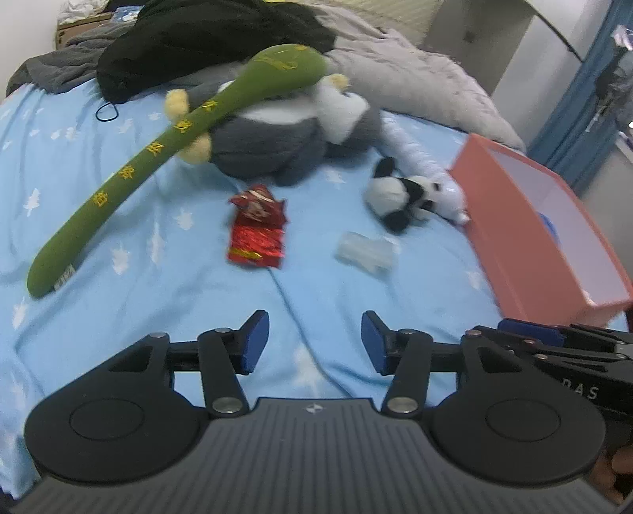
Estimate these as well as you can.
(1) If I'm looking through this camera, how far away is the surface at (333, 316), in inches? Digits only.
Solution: 10.6
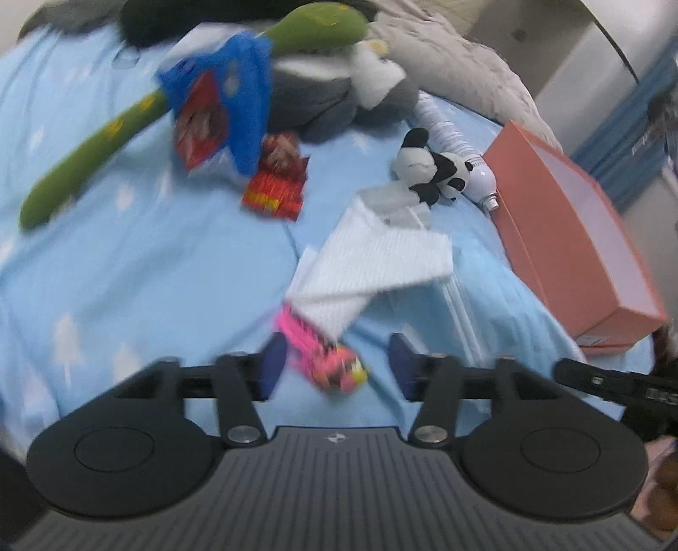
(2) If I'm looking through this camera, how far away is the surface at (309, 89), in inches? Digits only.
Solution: 12.1
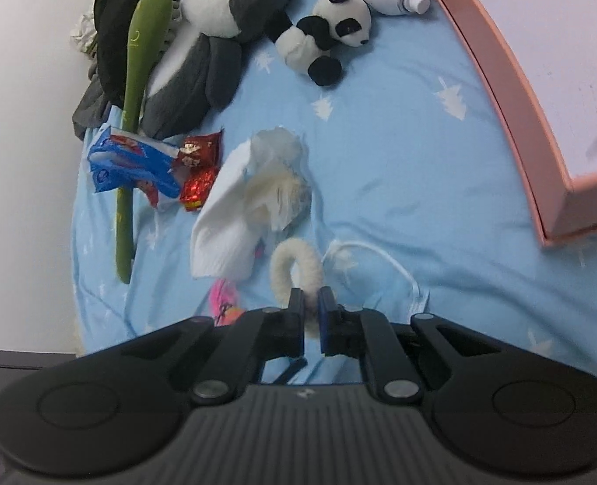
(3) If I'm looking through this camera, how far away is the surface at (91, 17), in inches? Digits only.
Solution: 47.9
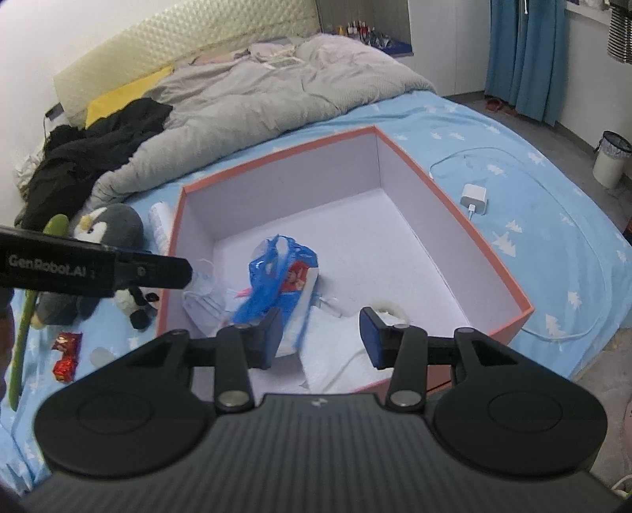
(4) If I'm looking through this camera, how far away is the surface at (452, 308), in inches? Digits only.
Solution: 12.3
